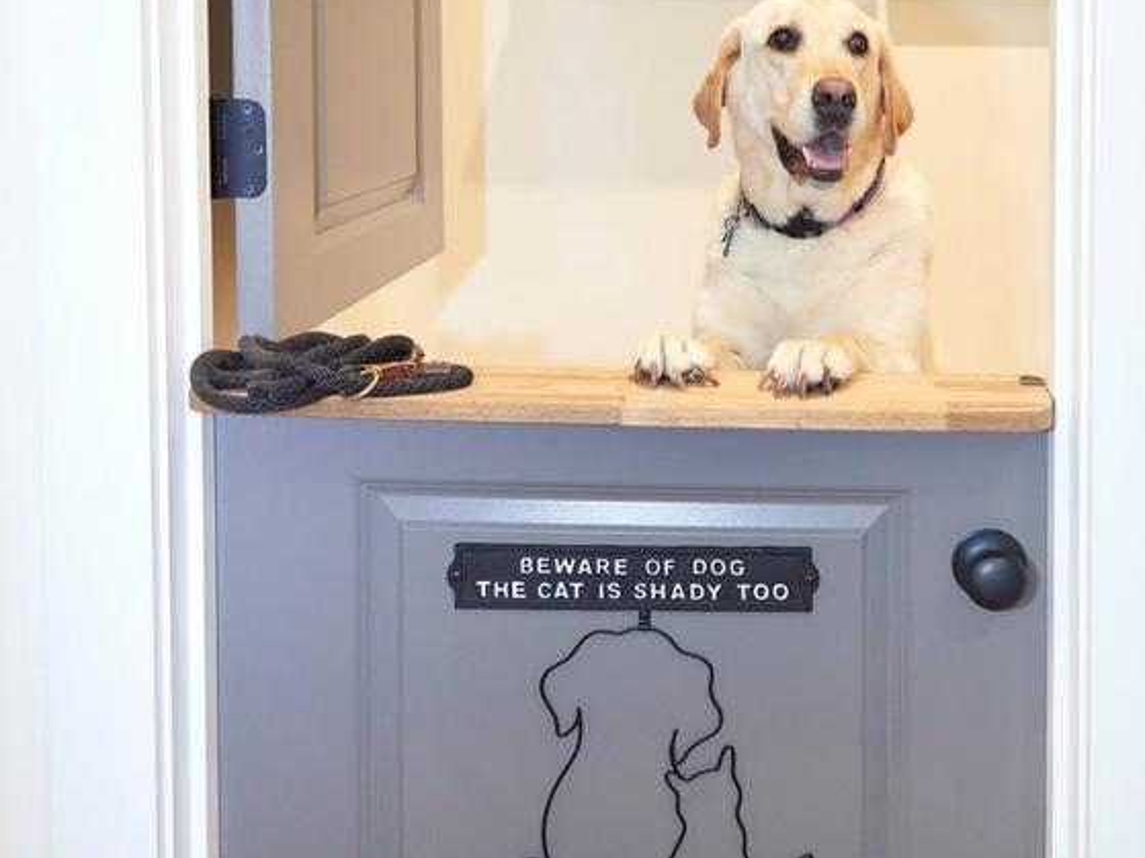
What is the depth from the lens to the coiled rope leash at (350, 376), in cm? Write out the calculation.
Edges: (190, 392), (471, 369)
Actual span parallel to the image plane ~ 24.4 cm
Apparent span = sqrt((471 - 190)**2 + (392 - 369)**2) = 282 px
Focal length ~ 2200 px
Distance = focal length * actual span / apparent span = 2200 * 24.4 / 282 = 190.4 cm
